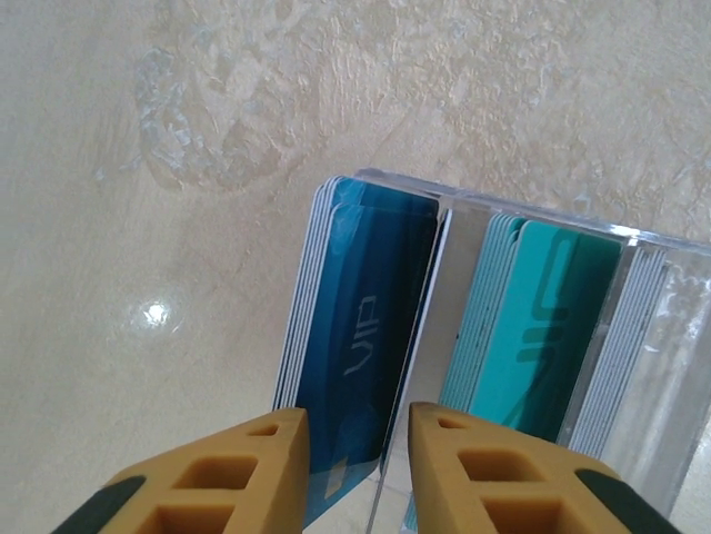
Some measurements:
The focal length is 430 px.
Along its own axes, the gripper should go toward the credit cards at pixel (356, 323) by 0.0 inches to the right and 0.6 inches up.
Measured along the approach axis, the fingertips are short of the credit cards at pixel (356, 323) by 0.6 inches.
